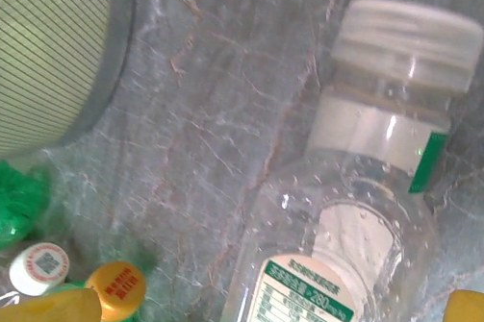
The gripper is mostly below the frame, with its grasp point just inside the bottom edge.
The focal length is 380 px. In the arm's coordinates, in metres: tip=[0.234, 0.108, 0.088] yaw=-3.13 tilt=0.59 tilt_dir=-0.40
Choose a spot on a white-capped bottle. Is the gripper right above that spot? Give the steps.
White-capped bottle: at (345, 257)
Spot straight below the gripper: (306, 277)
Offset right in the picture ~ 0.010 m
Offset up in the picture ~ 0.007 m
Picture right, in the arm's axes = (cos(yaw), sin(yaw)) = (cos(-3.13), sin(-3.13)) = (-1.000, -0.012)
Picture up, in the arm's axes = (-sin(yaw), cos(yaw)) = (0.012, -1.000)
Move = offset right * picture right + offset up * picture up = 0.010 * (-1.000, -0.012) + 0.007 * (0.012, -1.000) = (-0.010, -0.007) m
New position = tip + move = (0.234, 0.108) + (-0.010, -0.007) = (0.224, 0.101) m
Distance to move = sqrt((-0.010)**2 + (-0.007)**2) = 0.012 m
Lined up (within 0.02 m)? 0.012 < 0.02, so yes
